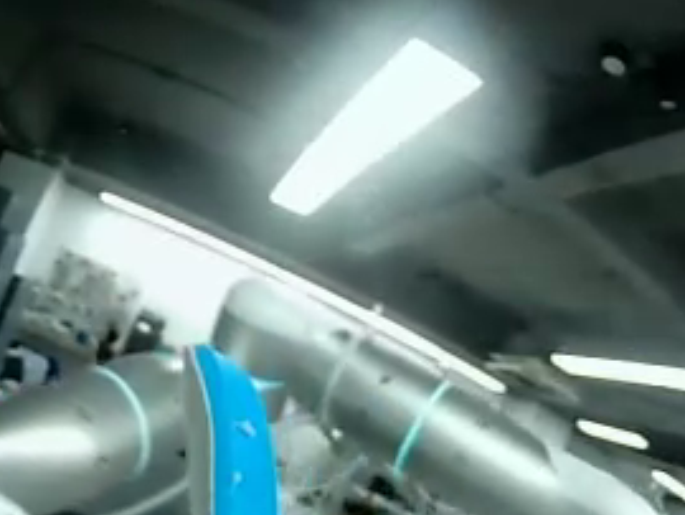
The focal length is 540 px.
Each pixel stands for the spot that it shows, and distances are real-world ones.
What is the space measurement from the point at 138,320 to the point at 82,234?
103.4 centimetres

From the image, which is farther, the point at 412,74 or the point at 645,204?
the point at 645,204

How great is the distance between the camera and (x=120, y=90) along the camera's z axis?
3973mm

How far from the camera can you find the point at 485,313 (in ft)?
17.061

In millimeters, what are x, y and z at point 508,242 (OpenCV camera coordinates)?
(1215, -158, 3824)

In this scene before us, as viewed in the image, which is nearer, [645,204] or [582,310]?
[645,204]

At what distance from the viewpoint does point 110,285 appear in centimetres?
450.8

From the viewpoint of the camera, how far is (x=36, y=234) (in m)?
4.446

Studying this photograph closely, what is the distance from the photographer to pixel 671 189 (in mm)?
2598

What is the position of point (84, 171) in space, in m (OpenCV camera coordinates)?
(-2.342, -0.920, 4.621)

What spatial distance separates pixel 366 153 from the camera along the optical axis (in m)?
2.483

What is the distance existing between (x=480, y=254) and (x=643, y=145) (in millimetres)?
2169

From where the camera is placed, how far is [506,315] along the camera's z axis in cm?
493.3

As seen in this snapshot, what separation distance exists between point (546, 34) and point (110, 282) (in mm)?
3996

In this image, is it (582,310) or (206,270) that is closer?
(582,310)

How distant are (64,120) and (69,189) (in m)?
0.736

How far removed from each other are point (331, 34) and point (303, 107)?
2.507ft

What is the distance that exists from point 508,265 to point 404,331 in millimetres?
1414

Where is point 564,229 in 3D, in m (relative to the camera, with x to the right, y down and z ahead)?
(1.465, -0.253, 3.353)

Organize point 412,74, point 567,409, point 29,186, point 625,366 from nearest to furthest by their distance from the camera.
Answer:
point 412,74 < point 625,366 < point 29,186 < point 567,409

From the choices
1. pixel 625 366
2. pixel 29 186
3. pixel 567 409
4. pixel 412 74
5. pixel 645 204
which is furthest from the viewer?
pixel 567 409

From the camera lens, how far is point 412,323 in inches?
200.12

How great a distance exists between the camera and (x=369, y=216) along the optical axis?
439.2cm
